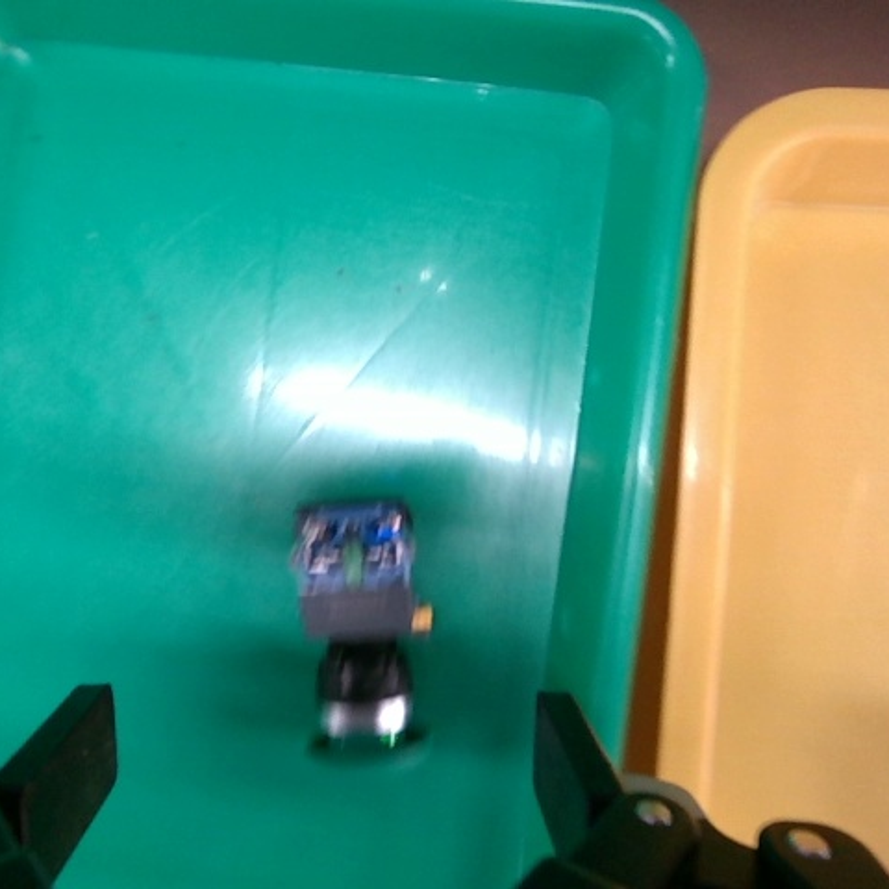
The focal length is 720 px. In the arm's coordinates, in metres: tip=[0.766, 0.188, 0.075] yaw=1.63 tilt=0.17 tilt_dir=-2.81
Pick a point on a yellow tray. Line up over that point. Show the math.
Yellow tray: pixel (819, 463)
Going straight down, the gripper lands at: (348, 656)
Error right in the picture ≈ 0.153 m
Error up in the picture ≈ 0.055 m
Picture right, in the arm's axes = (cos(yaw), sin(yaw)) = (cos(1.63), sin(1.63)) = (-0.059, 0.998)
Picture up, in the arm's axes = (-sin(yaw), cos(yaw)) = (-0.998, -0.059)
Move = error right · picture right + error up · picture up = 0.153 · (-0.059, 0.998) + 0.055 · (-0.998, -0.059) = (-0.064, 0.149) m
New position = tip + move = (0.766, 0.188) + (-0.064, 0.149) = (0.702, 0.337) m
Length of the move = √((-0.064)² + 0.149²) = 0.162 m
Lined up already (within 0.02 m)? 0.162 ≥ 0.02, so no
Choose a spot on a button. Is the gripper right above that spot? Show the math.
Button: pixel (360, 621)
Going straight down, the gripper lands at: (348, 656)
Error right in the picture ≈ 0.004 m
Error up in the picture ≈ 0.011 m
Picture right, in the arm's axes = (cos(yaw), sin(yaw)) = (cos(1.63), sin(1.63)) = (-0.059, 0.998)
Picture up, in the arm's axes = (-sin(yaw), cos(yaw)) = (-0.998, -0.059)
Move = error right · picture right + error up · picture up = 0.004 · (-0.059, 0.998) + 0.011 · (-0.998, -0.059) = (-0.011, 0.003) m
New position = tip + move = (0.766, 0.188) + (-0.011, 0.003) = (0.755, 0.191) m
Length of the move = √((-0.011)² + 0.003²) = 0.011 m
Lined up (within 0.02 m)? 0.011 < 0.02, so yes
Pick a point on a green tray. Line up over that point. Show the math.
Green tray: pixel (150, 278)
Going straight down, the gripper lands at: (348, 656)
Error right in the picture ≈ -0.068 m
Error up in the picture ≈ 0.121 m
Picture right, in the arm's axes = (cos(yaw), sin(yaw)) = (cos(1.63), sin(1.63)) = (-0.059, 0.998)
Picture up, in the arm's axes = (-sin(yaw), cos(yaw)) = (-0.998, -0.059)
Move = error right · picture right + error up · picture up = -0.068 · (-0.059, 0.998) + 0.121 · (-0.998, -0.059) = (-0.117, -0.075) m
New position = tip + move = (0.766, 0.188) + (-0.117, -0.075) = (0.649, 0.113) m
Length of the move = √((-0.117)² + (-0.075)²) = 0.139 m
Lined up already (within 0.02 m)? 0.139 ≥ 0.02, so no
